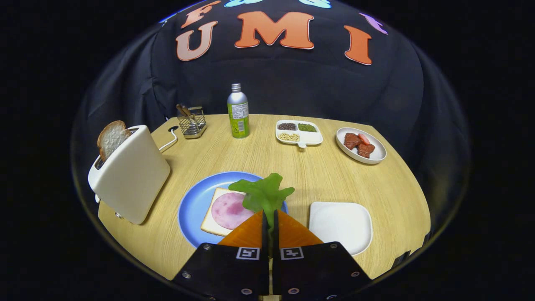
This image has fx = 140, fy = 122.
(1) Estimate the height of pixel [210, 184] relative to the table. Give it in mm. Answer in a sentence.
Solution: Its height is 22 mm.
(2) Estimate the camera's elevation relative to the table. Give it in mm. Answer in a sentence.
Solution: It's 250 mm up.
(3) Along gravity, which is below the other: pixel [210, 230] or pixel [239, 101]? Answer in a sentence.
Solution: It's pixel [210, 230].
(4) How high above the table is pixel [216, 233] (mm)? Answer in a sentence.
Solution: It's 27 mm up.
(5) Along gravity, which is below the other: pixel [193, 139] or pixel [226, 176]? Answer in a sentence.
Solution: Pixel [193, 139] is lower.
